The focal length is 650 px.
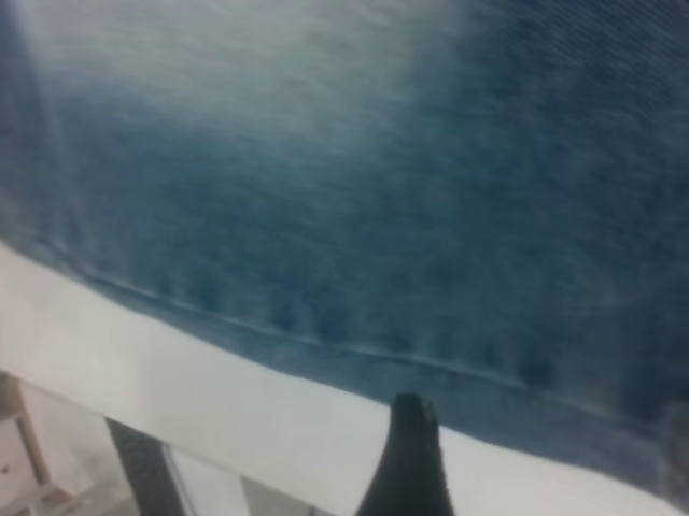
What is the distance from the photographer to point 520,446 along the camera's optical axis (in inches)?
6.17

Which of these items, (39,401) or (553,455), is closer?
(553,455)

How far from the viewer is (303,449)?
0.218m

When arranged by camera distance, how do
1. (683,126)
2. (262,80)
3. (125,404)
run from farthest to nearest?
(125,404)
(262,80)
(683,126)

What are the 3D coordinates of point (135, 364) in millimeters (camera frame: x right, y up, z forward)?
(-84, -42, 271)

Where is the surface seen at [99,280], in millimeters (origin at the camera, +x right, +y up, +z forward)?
(-91, -7, 251)

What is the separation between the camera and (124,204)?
22.2 cm

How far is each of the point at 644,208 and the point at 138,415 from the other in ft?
0.757

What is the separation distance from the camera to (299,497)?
0.229 m

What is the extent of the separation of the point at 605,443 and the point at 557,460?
1.4 cm

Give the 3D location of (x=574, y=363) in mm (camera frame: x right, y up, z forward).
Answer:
(50, -22, 140)

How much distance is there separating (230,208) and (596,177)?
0.104m

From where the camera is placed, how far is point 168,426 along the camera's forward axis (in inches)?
10.71

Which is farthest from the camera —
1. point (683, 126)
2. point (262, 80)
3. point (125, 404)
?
point (125, 404)

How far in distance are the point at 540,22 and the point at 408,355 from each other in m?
0.085

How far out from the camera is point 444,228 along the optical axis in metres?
0.151

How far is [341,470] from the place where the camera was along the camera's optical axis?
0.208 m

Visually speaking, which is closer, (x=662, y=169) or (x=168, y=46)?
(x=662, y=169)

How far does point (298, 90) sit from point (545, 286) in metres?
0.074

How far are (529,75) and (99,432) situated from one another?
0.890 feet

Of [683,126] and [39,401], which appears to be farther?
[39,401]

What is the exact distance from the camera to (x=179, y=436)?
0.883 ft

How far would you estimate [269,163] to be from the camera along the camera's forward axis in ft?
0.576
